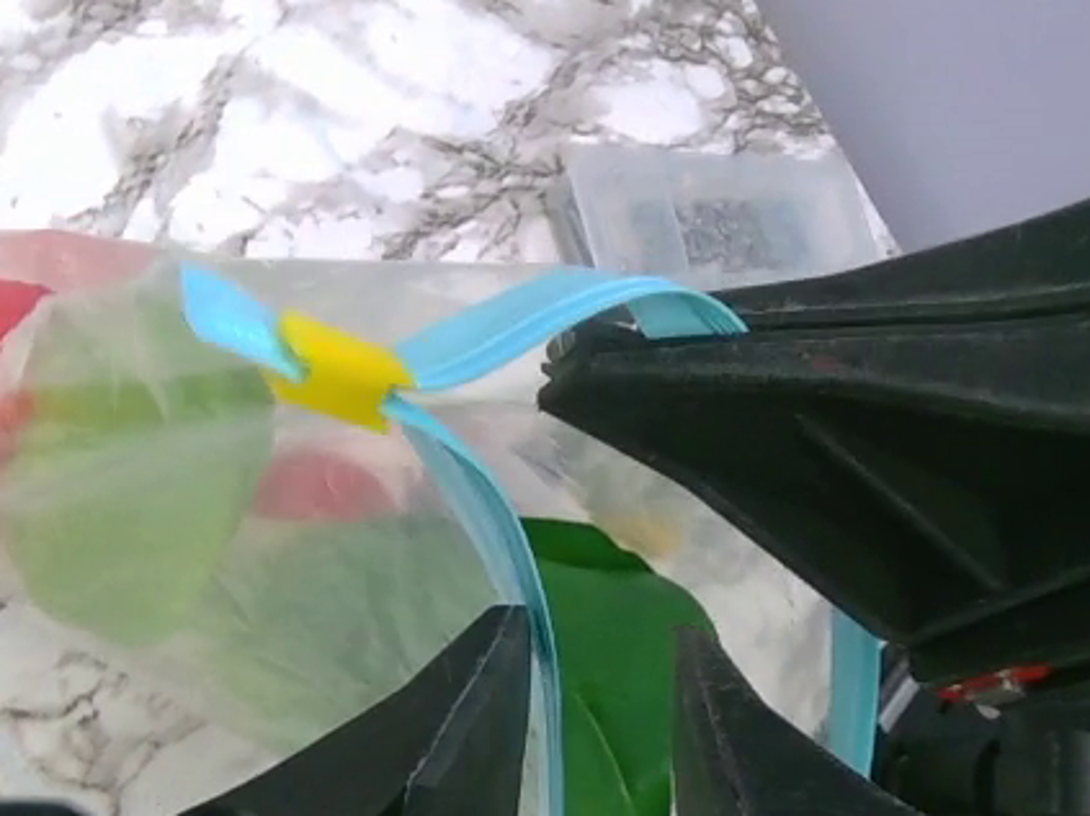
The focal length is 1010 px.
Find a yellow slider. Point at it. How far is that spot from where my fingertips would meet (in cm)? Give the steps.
Where the fingertips would meet: at (592, 646), depth ≈ 14.9 cm
Yellow slider: at (351, 379), depth ≈ 15.4 cm
Ahead = object depth - fingertip depth = 15.4 - 14.9 = 0.5 cm
Right of the fingertips ≈ -3.7 cm
Down from the fingertips ≈ -4.0 cm
Straight-line distance = sqrt(ahead^2 + right^2 + down^2) = sqrt(0.5^2 + (-3.7)^2 + (-4.0)^2) = 5.5 cm
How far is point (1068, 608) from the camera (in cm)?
15.9
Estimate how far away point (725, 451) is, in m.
0.16
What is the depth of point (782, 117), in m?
0.65
